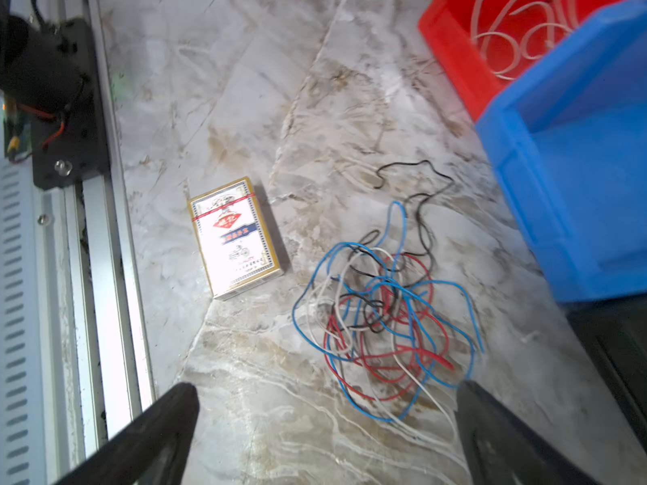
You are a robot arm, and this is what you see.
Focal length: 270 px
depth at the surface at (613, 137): 25.5 cm
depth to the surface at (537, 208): 20.0 cm
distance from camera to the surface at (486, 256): 23.9 cm
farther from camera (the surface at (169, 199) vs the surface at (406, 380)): the surface at (169, 199)
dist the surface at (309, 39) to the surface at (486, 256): 28.7 cm
